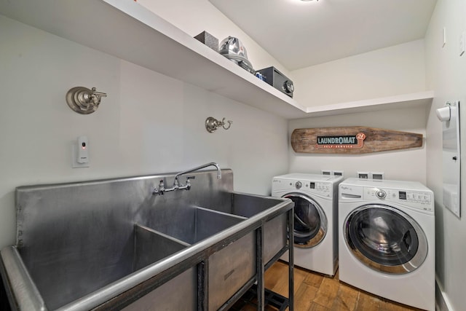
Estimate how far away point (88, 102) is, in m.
0.97
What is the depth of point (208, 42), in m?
1.22
